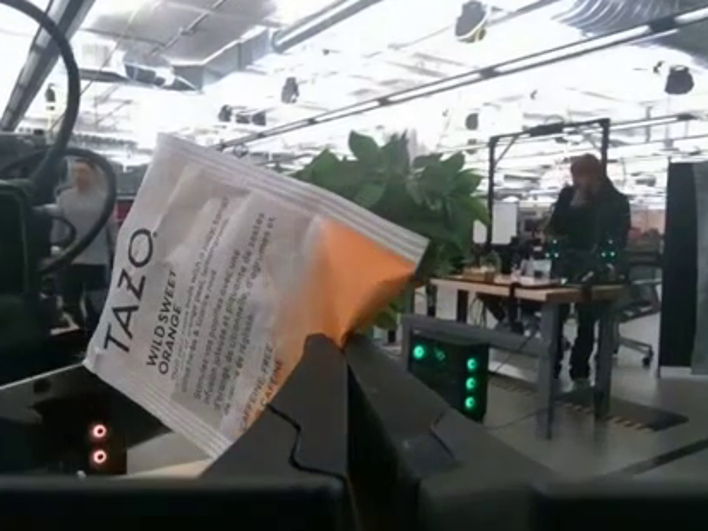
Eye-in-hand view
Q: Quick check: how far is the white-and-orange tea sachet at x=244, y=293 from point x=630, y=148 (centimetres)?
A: 498.4 cm
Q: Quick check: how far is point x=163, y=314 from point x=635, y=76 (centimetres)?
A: 496.6 cm
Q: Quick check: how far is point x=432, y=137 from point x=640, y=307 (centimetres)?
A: 199.9 cm
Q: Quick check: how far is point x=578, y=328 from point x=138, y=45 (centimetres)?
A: 385.1 cm
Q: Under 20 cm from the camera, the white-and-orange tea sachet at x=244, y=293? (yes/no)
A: Yes
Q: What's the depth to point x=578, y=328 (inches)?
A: 143.8 in
